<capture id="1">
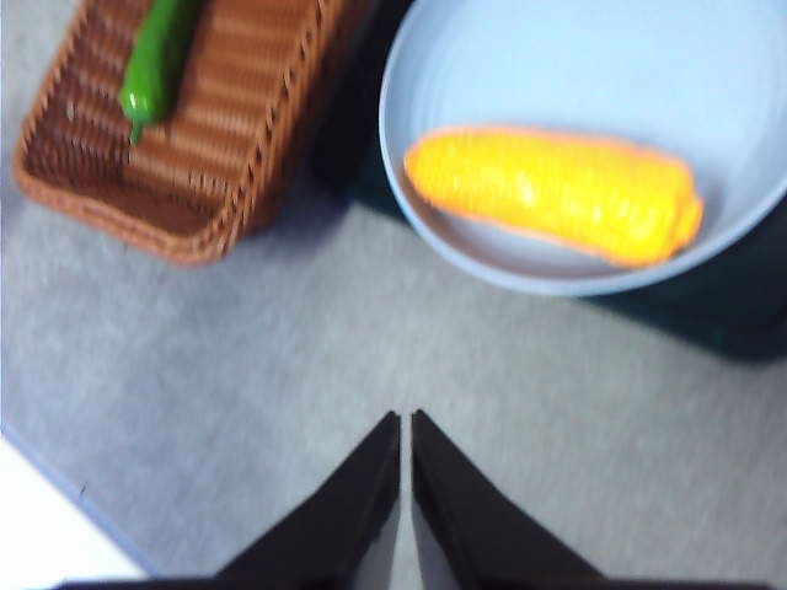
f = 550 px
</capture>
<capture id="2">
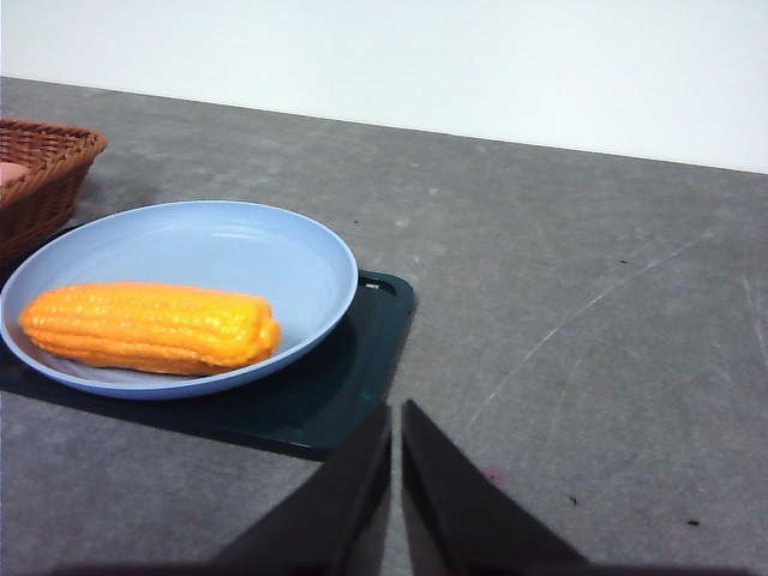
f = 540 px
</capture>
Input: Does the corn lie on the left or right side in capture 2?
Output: Left.
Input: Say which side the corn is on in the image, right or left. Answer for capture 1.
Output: Right.
